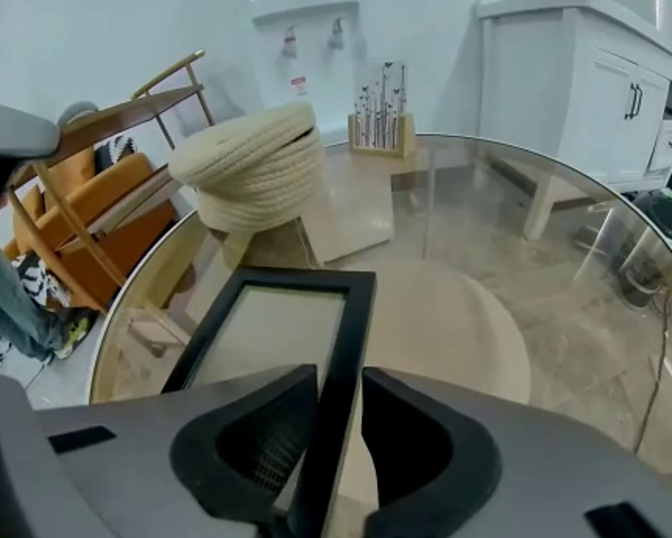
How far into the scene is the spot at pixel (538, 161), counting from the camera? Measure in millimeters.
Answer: 261 mm, roughly.
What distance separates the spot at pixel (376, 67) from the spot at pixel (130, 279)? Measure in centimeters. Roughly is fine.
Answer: Around 43 cm.
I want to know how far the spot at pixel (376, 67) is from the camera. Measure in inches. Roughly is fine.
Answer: Around 11 in.
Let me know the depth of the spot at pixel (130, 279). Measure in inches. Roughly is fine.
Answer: The depth is 9 in.
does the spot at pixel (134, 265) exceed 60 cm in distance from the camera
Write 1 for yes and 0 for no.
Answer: 1
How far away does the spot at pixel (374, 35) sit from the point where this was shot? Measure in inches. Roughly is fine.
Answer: About 24 in from the camera.
